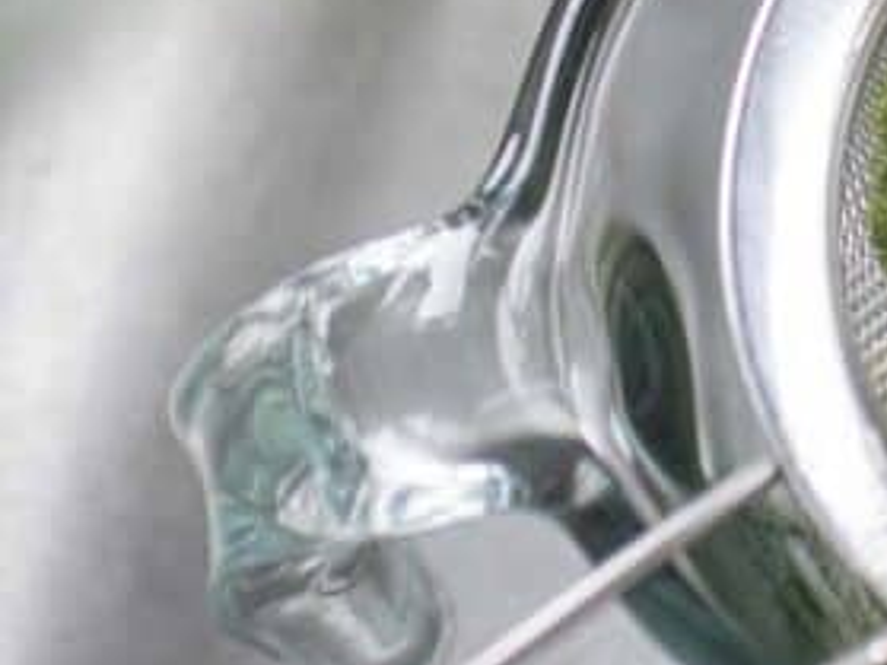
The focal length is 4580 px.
Seen from the camera, the pitcher handle at column 370, row 450 lies at a depth of 56 centimetres.
